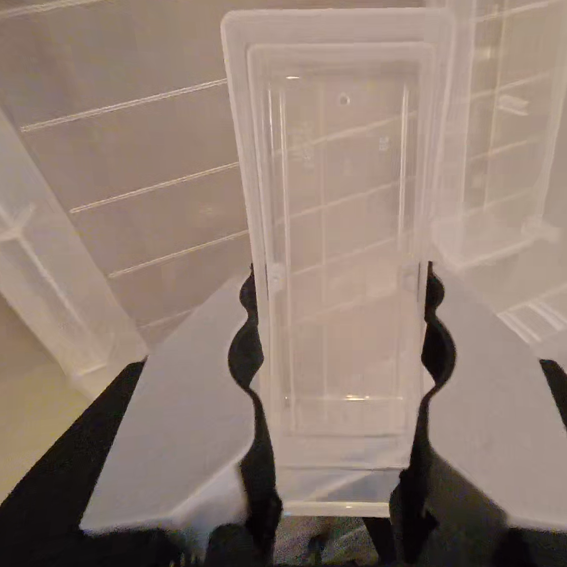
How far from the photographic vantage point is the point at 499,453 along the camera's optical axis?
6.5 centimetres

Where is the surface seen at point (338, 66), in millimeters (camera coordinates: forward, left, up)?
(158, -22, 79)

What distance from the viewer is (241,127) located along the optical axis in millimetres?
160

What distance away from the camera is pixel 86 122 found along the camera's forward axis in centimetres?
18.7

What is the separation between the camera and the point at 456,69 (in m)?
0.214

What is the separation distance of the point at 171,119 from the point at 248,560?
0.587 ft

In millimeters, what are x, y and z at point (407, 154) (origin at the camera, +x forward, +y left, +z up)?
(135, -41, 42)

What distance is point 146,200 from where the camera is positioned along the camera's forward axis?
0.678ft

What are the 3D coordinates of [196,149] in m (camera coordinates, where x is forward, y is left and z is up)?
(0.202, 0.036, 0.059)

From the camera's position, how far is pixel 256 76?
0.516 ft

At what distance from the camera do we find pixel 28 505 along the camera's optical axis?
0.221 ft

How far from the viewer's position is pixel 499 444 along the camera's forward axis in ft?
0.219

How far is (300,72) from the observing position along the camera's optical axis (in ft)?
0.531
